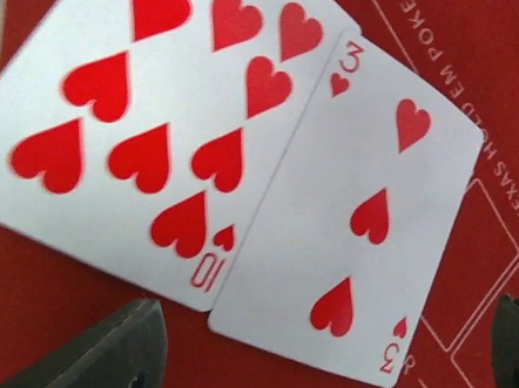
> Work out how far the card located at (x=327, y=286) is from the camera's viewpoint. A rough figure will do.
It's about 5 in away.
